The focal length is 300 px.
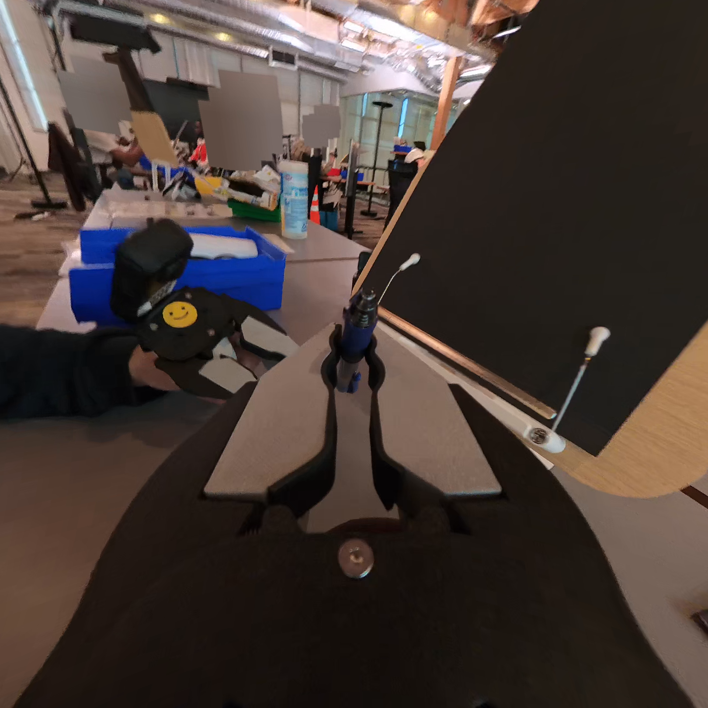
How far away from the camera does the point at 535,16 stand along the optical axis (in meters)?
0.33

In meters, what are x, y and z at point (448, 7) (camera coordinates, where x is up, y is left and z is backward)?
(4.992, -1.362, -4.276)

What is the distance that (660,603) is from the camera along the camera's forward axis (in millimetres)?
220

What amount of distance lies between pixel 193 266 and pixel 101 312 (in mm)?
131

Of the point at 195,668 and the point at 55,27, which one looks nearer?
the point at 195,668

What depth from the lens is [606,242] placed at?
0.767 ft

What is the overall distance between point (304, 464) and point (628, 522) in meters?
0.35

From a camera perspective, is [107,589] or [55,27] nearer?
[107,589]

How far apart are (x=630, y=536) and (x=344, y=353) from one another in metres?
0.33

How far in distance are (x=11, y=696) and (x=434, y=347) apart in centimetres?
34.7

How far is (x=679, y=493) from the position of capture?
0.30 meters

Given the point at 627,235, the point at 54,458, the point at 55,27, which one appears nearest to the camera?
the point at 627,235

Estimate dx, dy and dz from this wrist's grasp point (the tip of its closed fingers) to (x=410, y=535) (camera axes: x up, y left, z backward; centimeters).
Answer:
(-4.7, -1.0, 10.0)

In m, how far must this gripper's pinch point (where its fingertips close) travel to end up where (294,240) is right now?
0.93

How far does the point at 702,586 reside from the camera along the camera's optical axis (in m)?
0.23

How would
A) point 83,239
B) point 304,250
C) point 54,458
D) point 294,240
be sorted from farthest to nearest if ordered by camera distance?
point 294,240, point 304,250, point 83,239, point 54,458

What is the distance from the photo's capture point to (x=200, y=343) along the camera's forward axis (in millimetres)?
248

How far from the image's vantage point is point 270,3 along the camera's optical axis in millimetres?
4359

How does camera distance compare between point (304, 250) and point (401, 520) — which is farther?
point (304, 250)

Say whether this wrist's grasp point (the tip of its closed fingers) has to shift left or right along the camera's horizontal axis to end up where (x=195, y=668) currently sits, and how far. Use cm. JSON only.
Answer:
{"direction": "left", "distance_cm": 2.0}

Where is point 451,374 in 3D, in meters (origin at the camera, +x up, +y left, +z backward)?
(-0.019, -0.093, -0.282)

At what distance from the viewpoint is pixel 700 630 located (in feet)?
0.68

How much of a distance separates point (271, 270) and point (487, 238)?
1.106ft

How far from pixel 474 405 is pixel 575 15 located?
45.5cm

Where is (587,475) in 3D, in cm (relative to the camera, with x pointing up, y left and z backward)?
(-8.7, -16.7, -21.2)

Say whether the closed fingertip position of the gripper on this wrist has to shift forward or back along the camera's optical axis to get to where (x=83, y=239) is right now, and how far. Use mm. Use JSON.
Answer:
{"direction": "forward", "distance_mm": 342}

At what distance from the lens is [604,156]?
0.25 m
